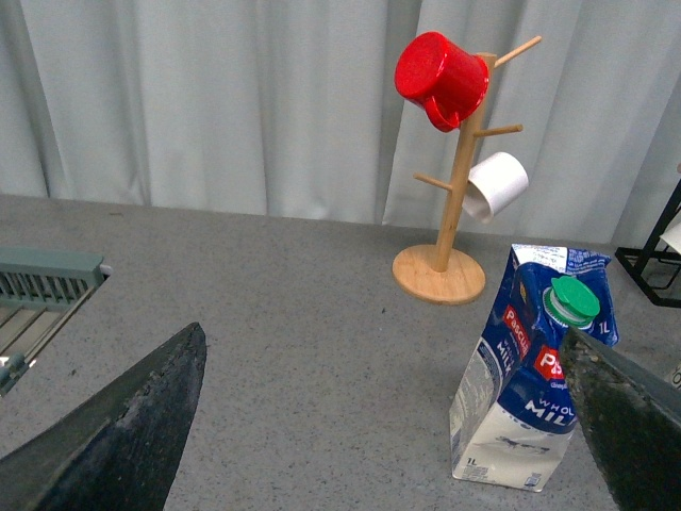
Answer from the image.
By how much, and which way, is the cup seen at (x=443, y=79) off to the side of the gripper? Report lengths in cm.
right: 8.8 centimeters
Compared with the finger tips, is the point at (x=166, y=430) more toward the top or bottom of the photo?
bottom
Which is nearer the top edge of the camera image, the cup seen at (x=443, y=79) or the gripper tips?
the cup seen at (x=443, y=79)
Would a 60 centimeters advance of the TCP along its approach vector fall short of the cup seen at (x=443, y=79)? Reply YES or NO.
NO
